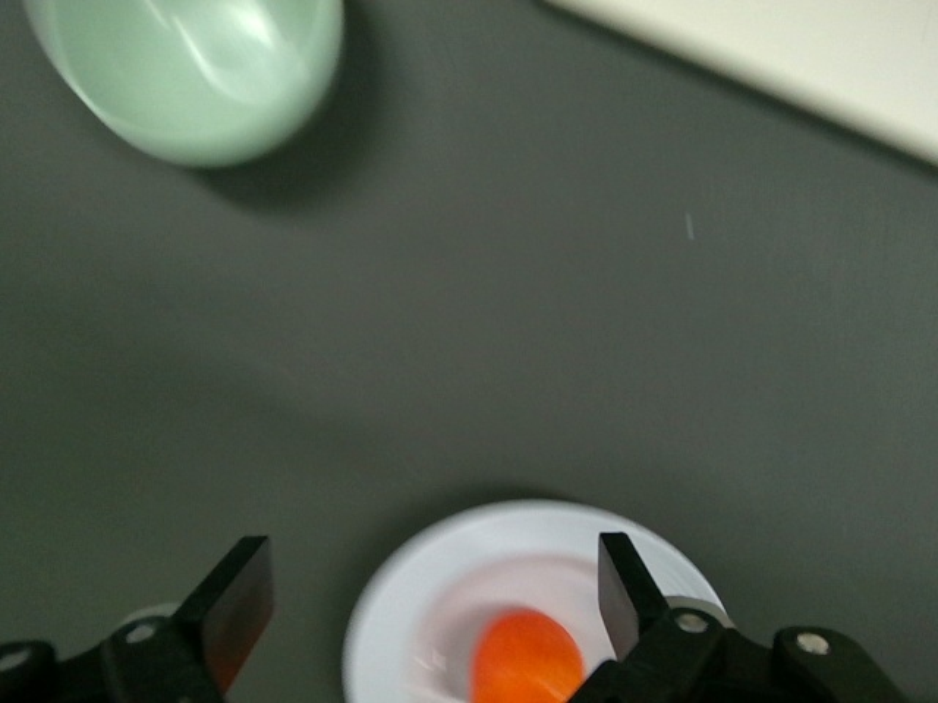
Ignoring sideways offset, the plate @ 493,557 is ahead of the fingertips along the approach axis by 0.151 m.
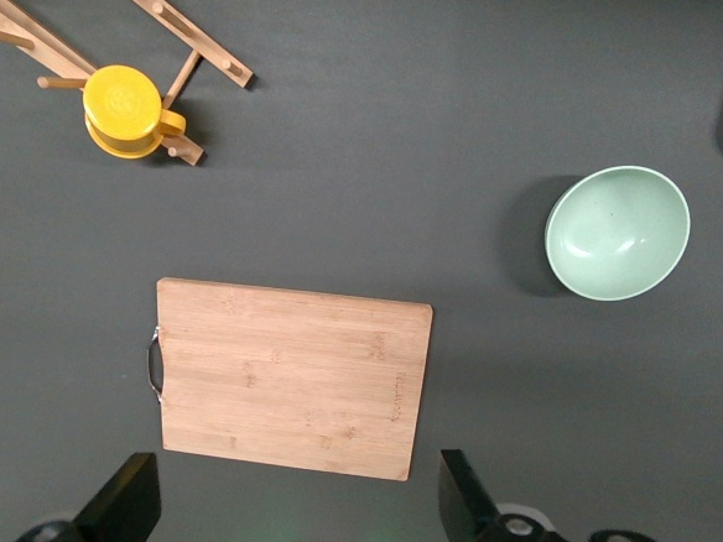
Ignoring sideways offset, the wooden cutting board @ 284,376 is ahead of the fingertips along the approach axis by 0.430 m.
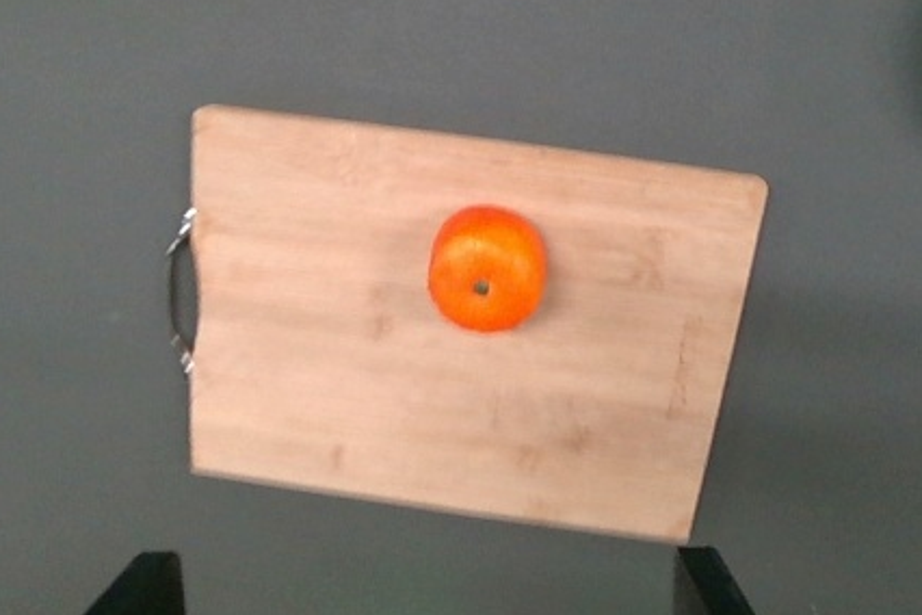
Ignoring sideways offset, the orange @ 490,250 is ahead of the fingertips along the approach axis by 0.282 m.
